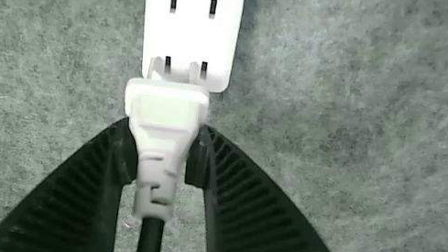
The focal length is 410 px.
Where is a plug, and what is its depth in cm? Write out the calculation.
Pixel: (163, 118)
Opposite edges: (151, 216), (168, 84)
Span in the image = sqrt((168 - 151)^2 + (216 - 84)^2) = 133 px
Real span: about 3.8 cm
Distance = focal length * real span / span in the image = 410 * 3.8 / 133 = 11.7 cm
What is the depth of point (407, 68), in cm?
14.7
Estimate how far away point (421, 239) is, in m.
0.192
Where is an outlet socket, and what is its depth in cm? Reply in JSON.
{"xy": [195, 2], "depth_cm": 12.6}
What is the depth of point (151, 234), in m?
0.112
